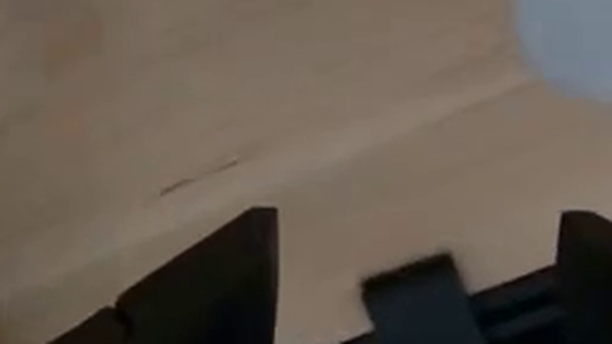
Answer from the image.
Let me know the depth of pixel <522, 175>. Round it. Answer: Its depth is about 20 cm.
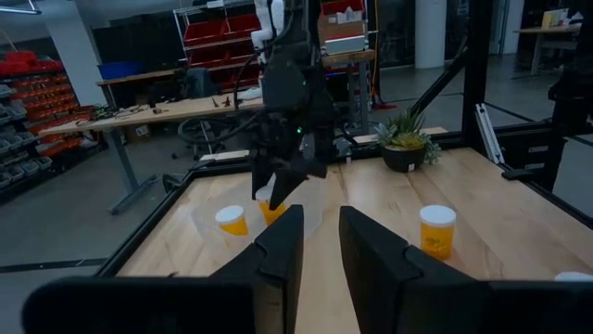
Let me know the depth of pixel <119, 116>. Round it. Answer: Its depth is about 241 cm.
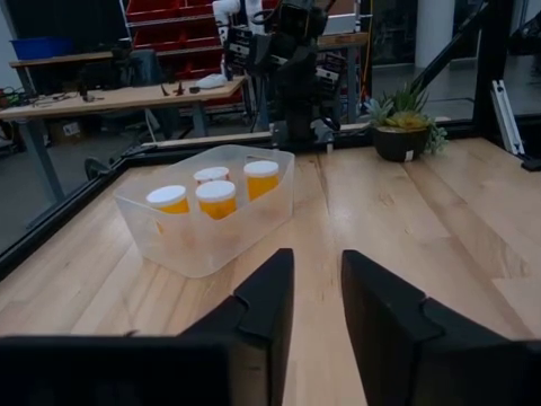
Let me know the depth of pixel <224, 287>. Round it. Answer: Its depth is about 38 cm.
